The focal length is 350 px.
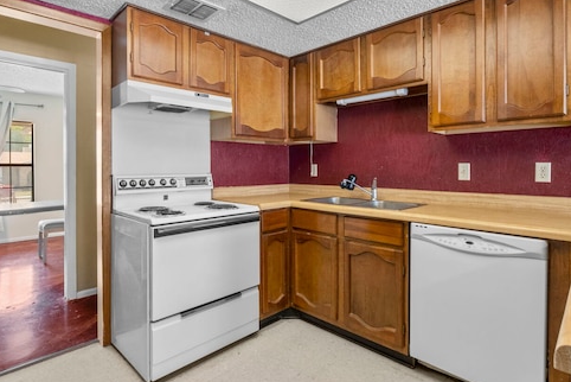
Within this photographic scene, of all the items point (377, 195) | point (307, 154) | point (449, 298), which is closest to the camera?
point (449, 298)

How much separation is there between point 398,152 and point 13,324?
126 inches

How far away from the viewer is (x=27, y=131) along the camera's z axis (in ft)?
18.1

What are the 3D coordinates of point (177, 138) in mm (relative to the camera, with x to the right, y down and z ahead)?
(-839, -413, 2640)

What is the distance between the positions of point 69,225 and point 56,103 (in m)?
3.71

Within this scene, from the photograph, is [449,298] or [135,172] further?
[135,172]

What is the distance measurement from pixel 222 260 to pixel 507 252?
1551 millimetres

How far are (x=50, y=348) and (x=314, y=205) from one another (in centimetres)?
198

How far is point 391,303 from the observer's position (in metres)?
2.15

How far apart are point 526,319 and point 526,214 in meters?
0.68

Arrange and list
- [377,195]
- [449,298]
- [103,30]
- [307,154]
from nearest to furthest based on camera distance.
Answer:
[449,298], [103,30], [377,195], [307,154]

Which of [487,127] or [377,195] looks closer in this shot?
[487,127]

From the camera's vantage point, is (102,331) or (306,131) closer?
(102,331)

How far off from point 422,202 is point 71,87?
10.3 feet

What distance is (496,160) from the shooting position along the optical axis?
228 centimetres

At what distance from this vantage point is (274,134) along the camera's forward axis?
3023 mm

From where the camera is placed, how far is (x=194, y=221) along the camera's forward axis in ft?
6.78

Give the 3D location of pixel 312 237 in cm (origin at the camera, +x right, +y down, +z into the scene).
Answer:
(19, 33, 256)

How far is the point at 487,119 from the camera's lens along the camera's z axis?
2023mm

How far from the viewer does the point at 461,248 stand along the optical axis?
182 centimetres

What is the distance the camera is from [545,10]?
178 cm

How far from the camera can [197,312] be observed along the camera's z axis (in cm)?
213

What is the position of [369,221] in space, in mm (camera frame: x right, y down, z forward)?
(521, 183, 2195)
